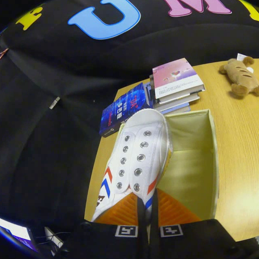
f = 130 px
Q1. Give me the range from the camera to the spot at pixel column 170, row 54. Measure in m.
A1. 0.572

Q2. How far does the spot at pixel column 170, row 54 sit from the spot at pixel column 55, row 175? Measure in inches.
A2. 42.1

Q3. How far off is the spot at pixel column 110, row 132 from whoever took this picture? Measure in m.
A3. 0.576

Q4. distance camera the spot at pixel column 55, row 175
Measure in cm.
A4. 74.9

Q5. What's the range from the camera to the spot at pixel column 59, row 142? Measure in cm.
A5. 85.2

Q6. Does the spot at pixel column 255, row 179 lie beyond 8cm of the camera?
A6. yes

